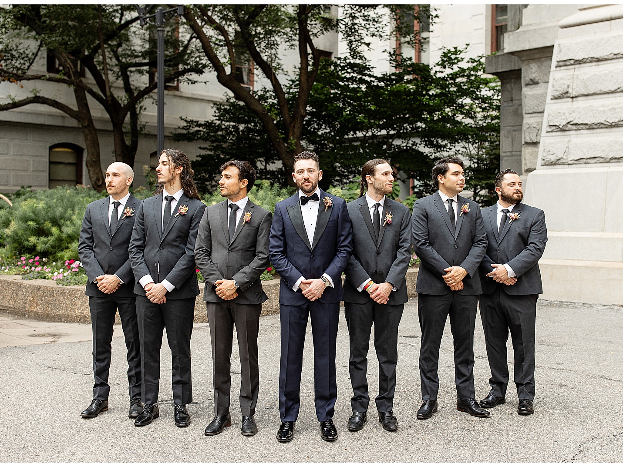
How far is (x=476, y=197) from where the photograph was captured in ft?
71.6

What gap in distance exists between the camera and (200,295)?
9.77 metres

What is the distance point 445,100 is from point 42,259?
12077mm

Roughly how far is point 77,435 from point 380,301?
2417mm

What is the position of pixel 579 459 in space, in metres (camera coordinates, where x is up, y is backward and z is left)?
(-1.47, -4.45, -1.75)

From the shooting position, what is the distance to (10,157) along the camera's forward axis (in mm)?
21376

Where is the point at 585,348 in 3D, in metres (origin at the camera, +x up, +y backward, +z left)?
(-1.31, -7.76, -3.11)

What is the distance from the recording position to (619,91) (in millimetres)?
11388

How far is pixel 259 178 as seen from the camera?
21.6 meters

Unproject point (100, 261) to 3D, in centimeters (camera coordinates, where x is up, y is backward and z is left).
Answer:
(-23, -566, 174)

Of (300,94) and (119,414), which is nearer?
(119,414)

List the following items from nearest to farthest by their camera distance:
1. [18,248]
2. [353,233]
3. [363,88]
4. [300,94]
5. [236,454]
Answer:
[236,454]
[353,233]
[18,248]
[300,94]
[363,88]

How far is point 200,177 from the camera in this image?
2093cm

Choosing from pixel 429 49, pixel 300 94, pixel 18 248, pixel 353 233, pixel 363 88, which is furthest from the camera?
pixel 429 49

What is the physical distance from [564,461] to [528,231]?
211 cm

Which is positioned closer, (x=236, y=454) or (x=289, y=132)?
(x=236, y=454)

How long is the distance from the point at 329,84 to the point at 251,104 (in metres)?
3.76

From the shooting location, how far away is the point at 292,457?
14.9 feet

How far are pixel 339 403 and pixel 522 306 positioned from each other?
1.76 m

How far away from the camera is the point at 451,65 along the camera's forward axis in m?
19.6

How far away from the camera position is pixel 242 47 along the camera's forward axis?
1998 cm

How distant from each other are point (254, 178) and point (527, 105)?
10.4 meters

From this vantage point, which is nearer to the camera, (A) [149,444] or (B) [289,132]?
(A) [149,444]
